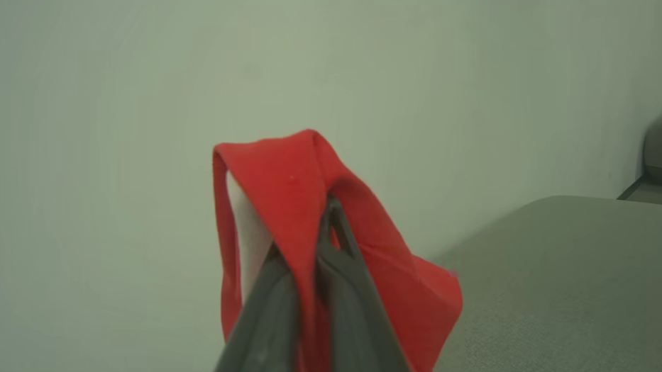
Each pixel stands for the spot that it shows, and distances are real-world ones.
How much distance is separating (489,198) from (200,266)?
1.800 feet

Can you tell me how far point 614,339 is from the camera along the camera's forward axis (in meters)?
0.374

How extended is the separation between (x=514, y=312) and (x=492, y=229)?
10.32 inches

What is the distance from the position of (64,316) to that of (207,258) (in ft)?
0.535

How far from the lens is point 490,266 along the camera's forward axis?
0.570 m

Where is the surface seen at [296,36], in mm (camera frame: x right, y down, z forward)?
(-45, -191, 450)

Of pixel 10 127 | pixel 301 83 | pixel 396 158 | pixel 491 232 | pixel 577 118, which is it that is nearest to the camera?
pixel 10 127

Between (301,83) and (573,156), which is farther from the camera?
(573,156)

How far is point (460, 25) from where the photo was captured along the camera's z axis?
57.8cm

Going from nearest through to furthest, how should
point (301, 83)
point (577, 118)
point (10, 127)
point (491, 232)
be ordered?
point (10, 127) < point (301, 83) < point (491, 232) < point (577, 118)

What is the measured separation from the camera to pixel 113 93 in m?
0.362

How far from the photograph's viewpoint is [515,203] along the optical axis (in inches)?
28.36

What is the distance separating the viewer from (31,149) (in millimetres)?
334

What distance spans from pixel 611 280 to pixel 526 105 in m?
0.367

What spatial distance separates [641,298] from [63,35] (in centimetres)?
72.6

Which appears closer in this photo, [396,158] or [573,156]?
[396,158]

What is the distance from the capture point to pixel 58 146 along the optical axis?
0.346 meters

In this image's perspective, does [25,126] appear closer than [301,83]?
Yes

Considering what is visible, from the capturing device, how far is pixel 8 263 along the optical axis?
0.338 meters

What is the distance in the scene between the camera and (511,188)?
0.713 metres

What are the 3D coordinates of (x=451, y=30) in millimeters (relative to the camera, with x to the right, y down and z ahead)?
(196, -254, 571)

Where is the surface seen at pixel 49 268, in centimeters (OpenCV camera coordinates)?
(-30.0, 8.7, 35.7)

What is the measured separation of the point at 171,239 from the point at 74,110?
0.170 m
